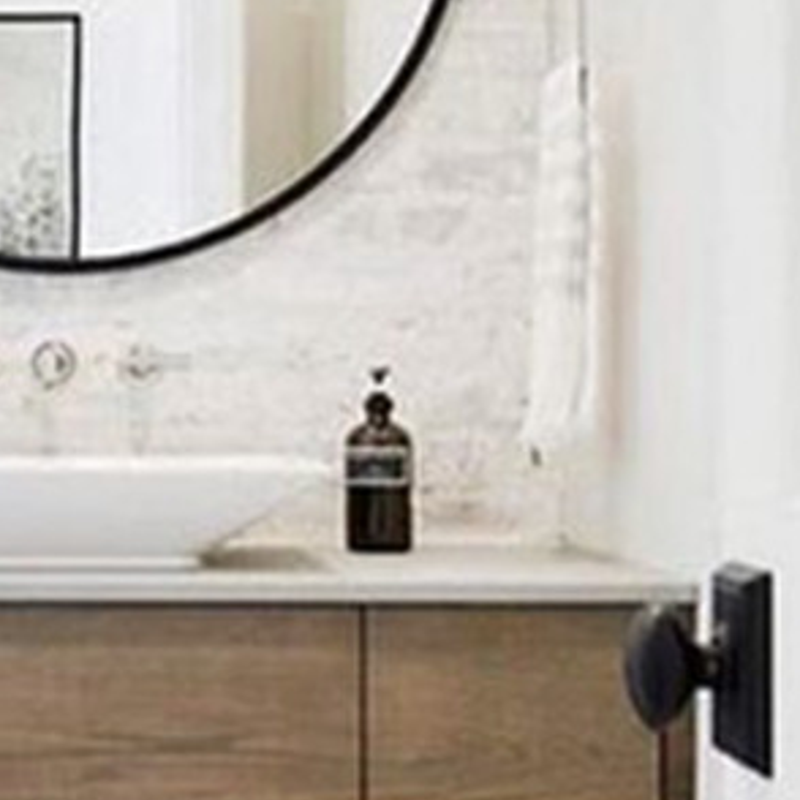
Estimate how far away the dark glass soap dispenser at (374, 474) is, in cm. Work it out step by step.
Edge pixels: (379, 368), (378, 557)
Actual span ≈ 21.3 cm
Span in the image = √((379 - 378)² + (557 - 368)²) = 189 px
Focal length ≈ 2530 px
Distance from the camera = focal length × actual span / span in the image = 2530 × 21.3 / 189 = 285.1 cm
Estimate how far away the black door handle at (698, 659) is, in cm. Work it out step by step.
Edge pixels: (739, 564), (740, 768)
Actual span ≈ 9.6 cm
Span in the image = √((740 - 739)² + (768 - 564)²) = 204 px
Distance from the camera = focal length × actual span / span in the image = 2530 × 9.6 / 204 = 119.1 cm
